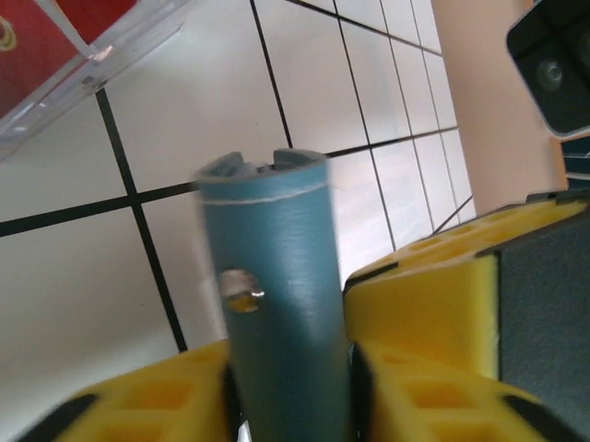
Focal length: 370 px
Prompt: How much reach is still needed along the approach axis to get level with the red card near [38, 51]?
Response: Around 23 mm.

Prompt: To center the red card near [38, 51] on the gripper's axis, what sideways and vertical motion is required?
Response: Left by 60 mm / up by 71 mm.

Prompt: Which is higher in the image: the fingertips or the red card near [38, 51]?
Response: The red card near [38, 51].

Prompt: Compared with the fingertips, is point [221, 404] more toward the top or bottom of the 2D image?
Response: Bottom.

